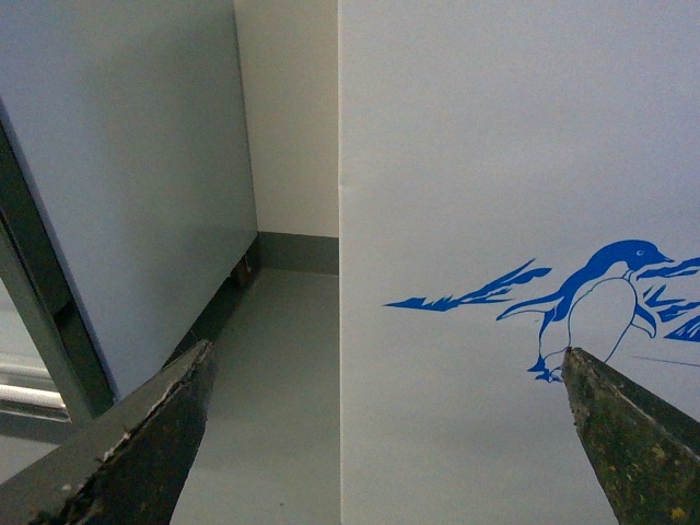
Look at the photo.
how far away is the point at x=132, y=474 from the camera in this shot Around 7 cm.
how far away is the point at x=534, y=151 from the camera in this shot Around 25 cm.
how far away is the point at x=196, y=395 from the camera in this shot Around 9 cm.
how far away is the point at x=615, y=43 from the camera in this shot Around 22 cm.
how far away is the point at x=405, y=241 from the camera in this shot Around 30 cm.
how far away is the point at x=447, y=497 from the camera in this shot Around 44 cm.
